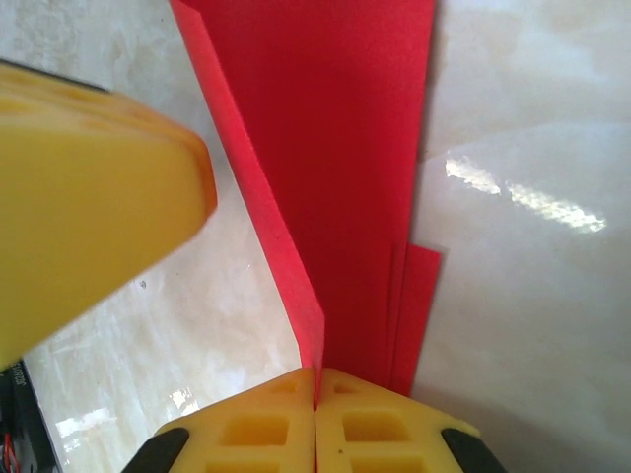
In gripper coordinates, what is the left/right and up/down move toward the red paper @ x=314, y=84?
Left by 0.1 cm and up by 6.6 cm

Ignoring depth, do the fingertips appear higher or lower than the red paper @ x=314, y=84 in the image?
Lower

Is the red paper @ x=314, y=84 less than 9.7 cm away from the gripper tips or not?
Yep

